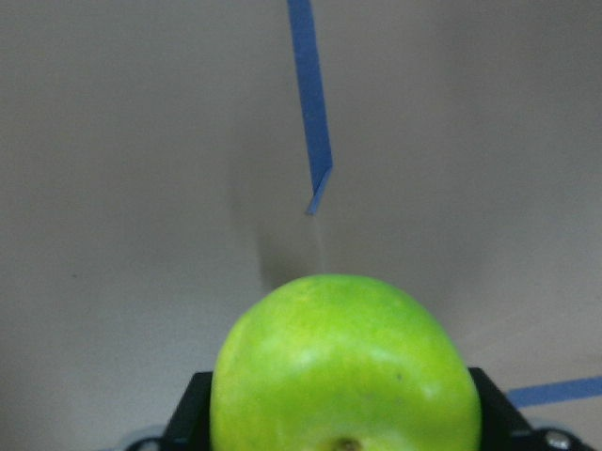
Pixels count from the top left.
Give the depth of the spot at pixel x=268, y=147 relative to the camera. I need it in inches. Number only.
9
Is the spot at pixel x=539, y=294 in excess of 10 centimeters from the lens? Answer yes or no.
yes
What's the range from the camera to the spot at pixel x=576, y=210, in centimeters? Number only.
23
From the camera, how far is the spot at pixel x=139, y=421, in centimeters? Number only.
24
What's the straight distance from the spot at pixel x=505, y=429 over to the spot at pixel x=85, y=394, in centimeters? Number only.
21
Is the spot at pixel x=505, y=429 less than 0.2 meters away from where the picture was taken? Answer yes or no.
yes
